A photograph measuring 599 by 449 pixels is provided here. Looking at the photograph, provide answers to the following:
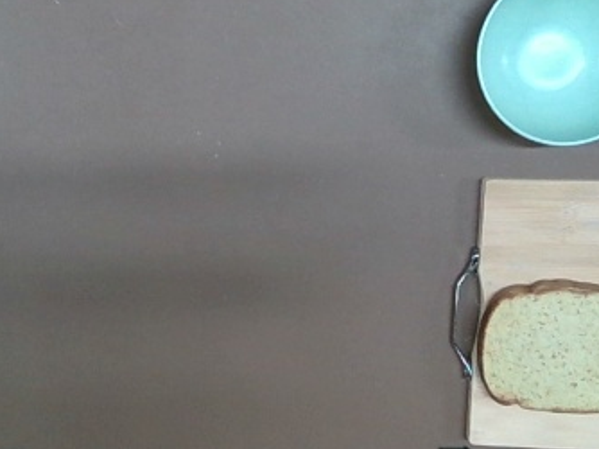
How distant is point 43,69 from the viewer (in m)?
0.588

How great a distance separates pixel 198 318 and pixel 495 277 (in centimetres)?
26.1

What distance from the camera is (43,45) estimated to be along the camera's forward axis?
584mm

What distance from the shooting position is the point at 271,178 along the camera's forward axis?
23.39 inches

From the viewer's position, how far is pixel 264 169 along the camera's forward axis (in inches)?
23.34

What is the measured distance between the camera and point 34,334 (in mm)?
639

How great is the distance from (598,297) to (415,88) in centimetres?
22.5

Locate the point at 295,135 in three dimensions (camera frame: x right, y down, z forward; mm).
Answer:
(-4, -75, 585)

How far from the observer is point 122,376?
2.102ft

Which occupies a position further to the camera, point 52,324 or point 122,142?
point 52,324

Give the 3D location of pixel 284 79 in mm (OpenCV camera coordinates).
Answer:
(-13, -121, 577)

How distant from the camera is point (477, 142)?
577 mm

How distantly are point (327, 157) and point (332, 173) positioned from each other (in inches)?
0.57

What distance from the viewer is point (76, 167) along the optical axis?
0.604 metres

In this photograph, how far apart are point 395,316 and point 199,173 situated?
0.211 metres

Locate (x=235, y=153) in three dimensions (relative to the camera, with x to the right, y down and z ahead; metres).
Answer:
(-0.055, -0.061, 0.592)

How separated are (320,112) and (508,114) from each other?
15.1 centimetres

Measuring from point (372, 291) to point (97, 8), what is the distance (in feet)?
1.104

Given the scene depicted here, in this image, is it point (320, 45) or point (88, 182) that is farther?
point (88, 182)

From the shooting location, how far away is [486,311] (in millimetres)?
583

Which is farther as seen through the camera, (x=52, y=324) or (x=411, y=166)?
(x=52, y=324)
